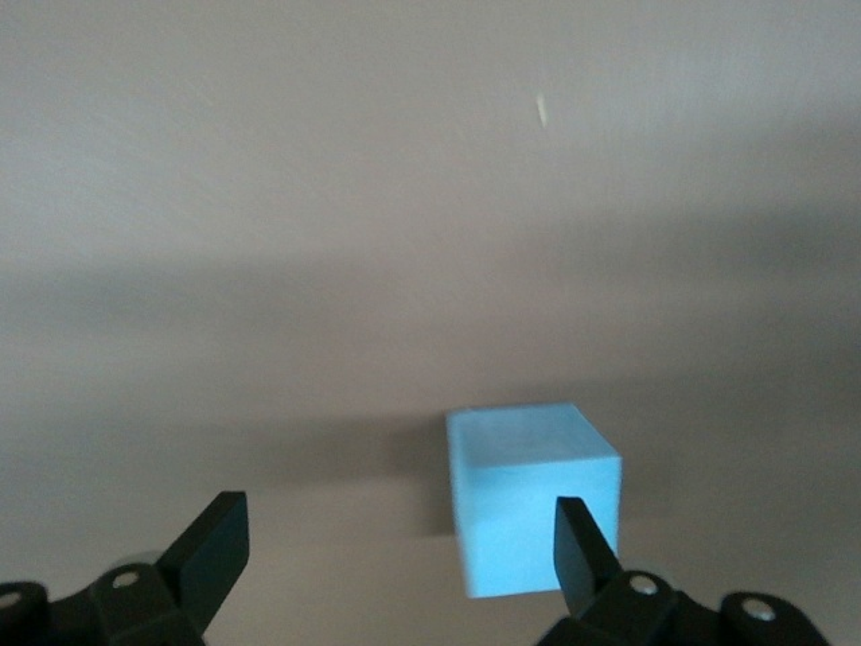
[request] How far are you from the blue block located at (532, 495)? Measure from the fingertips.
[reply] Looks like 0.055 m.
